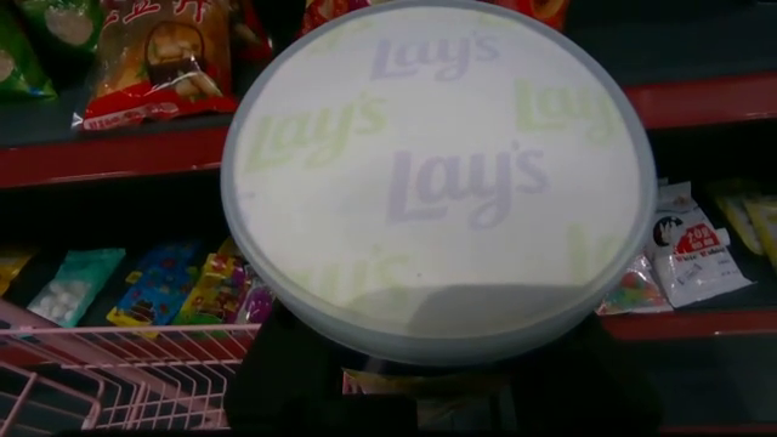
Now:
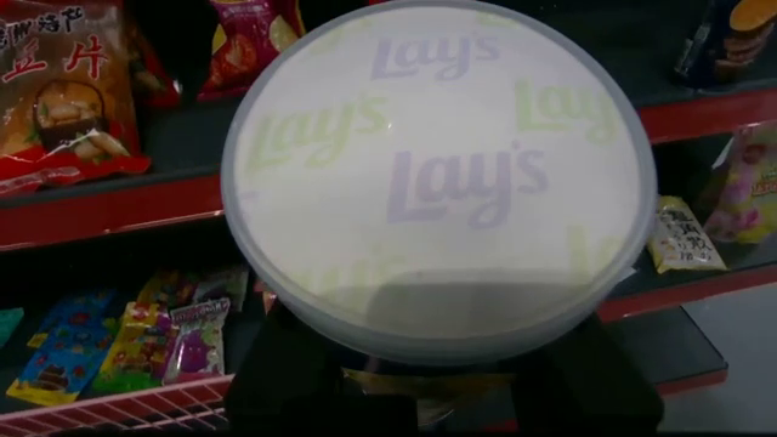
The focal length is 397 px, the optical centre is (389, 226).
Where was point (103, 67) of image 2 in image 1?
[207, 12]
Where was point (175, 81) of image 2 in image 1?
[269, 38]
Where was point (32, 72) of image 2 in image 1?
[147, 14]
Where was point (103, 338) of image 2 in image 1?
[186, 282]
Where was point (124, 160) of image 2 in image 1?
[216, 100]
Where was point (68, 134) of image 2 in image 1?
[171, 71]
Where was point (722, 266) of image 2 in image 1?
out of view
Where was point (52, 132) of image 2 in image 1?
[158, 69]
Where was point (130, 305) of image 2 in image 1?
[211, 256]
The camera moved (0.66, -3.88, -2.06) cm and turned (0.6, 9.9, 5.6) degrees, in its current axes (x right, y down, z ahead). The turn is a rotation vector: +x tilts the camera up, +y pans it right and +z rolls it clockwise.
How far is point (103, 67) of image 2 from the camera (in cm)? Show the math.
Same point in image 1: (207, 12)
Lens distortion: small
With the camera's turn undone = (207, 12) rotated by (-0.6, -9.9, -5.6) degrees = (94, 19)
Disparity in y = 19 - 67 = -48 px
Pixels from centre = 19 - 226 = -207 px
Depth = (focal length * move down - pixels from centre * move ahead) / disparity = (397 * (-3.88) - (-207) * (-2.06)) / (-48) = (-1540.36 - 426.42) / (-48) = -1966.78 / (-48) = 41.0 cm
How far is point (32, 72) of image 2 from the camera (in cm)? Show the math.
Same point in image 1: (147, 14)
Lens distortion: small
With the camera's turn undone = (147, 14) rotated by (-0.6, -9.9, -5.6) degrees = (19, 21)
Disparity in y = 21 - 72 = -51 px
Pixels from centre = 21 - 226 = -205 px
Depth = (focal length * move down - pixels from centre * move ahead) / disparity = (397 * (-3.88) - (-205) * (-2.06)) / (-51) = (-1540.36 - 422.3) / (-51) = -1962.66 / (-51) = 38.5 cm
